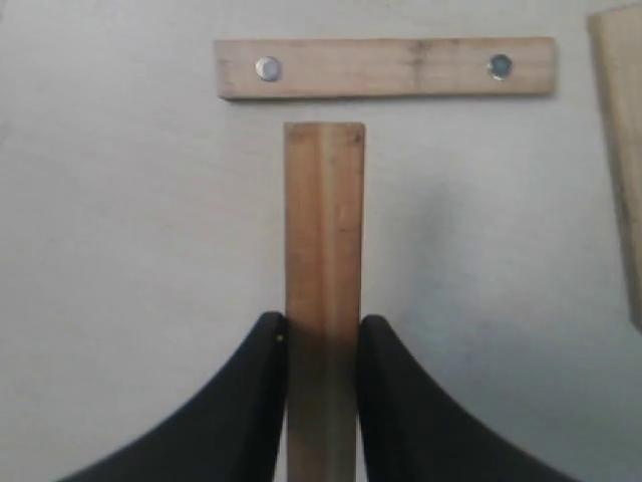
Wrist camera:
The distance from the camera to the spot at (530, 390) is 0.187 metres.
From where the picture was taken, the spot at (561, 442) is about 0.191 metres away.
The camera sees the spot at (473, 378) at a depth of 0.186 metres.
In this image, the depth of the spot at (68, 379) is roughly 0.184 metres.
